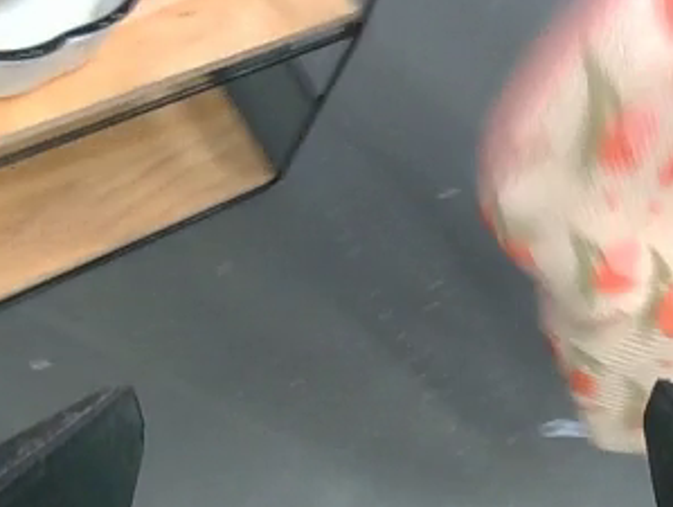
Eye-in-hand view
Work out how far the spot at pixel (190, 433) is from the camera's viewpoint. 47.1 centimeters.
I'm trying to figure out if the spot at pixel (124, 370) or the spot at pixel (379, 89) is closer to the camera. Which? The spot at pixel (124, 370).
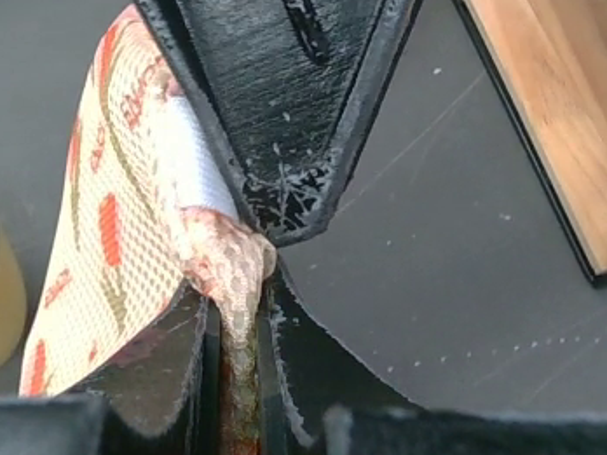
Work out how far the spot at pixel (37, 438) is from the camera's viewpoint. 3.3 centimeters.
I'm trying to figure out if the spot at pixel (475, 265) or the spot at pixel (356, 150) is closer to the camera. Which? The spot at pixel (356, 150).
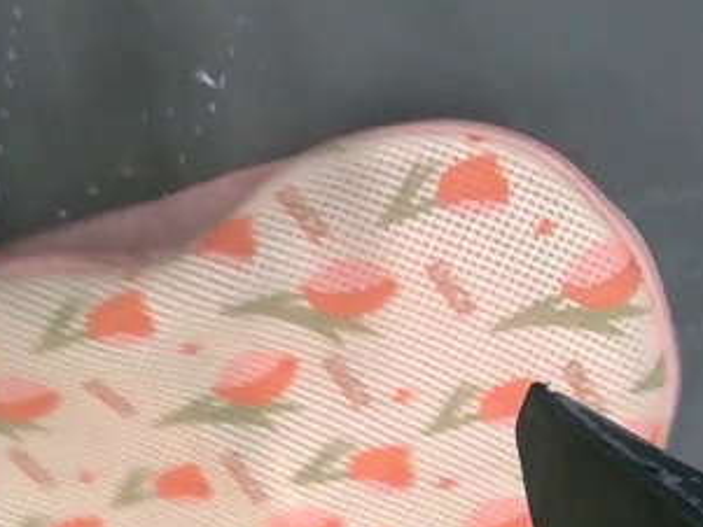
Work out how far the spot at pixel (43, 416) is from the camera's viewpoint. 32.1 centimeters.
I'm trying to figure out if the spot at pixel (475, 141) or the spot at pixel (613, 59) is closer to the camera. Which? The spot at pixel (475, 141).
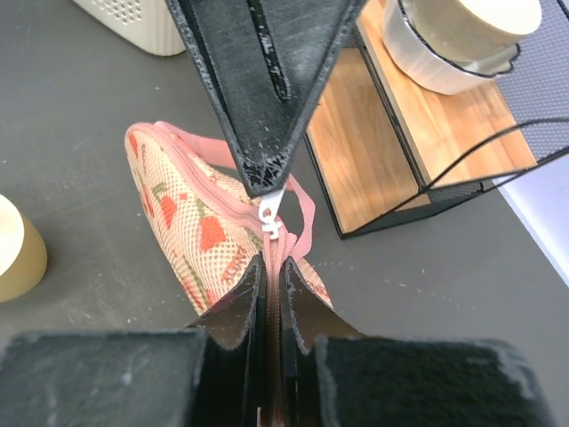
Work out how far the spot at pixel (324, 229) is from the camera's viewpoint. 44.7 centimeters.
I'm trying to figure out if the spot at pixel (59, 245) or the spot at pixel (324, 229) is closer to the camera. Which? The spot at pixel (59, 245).
